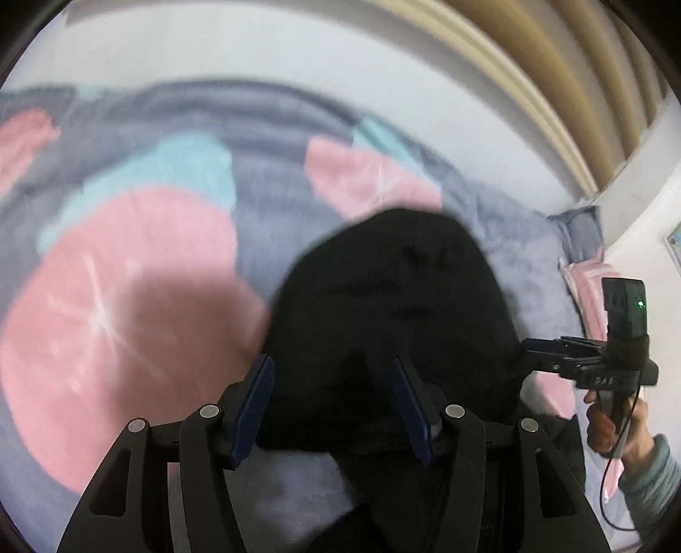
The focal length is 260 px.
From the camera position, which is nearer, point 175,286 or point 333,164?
point 175,286

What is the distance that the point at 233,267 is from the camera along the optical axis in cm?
17.4

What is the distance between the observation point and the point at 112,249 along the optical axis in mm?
134

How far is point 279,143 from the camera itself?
0.846ft

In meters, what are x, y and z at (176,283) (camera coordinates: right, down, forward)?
(-0.103, -0.003, 0.149)

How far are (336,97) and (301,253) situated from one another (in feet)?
0.935

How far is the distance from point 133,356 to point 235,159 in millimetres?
198

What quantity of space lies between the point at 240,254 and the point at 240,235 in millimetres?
18

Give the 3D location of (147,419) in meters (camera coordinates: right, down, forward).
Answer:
(-0.103, 0.071, 0.103)

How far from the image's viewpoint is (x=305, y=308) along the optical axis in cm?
17.3

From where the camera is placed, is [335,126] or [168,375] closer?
[168,375]

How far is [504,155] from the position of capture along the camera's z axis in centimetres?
42.6

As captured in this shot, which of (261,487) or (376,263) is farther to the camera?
(376,263)

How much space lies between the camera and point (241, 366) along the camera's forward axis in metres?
0.146

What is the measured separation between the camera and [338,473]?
0.134 meters

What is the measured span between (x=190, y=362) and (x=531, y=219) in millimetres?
700

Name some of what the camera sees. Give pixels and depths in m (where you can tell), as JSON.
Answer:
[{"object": "soft grey blanket", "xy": [273, 213], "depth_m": 0.215}, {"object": "pink pillow", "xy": [588, 289]}, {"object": "plain white wall", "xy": [256, 51]}]

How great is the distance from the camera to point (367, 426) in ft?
0.446
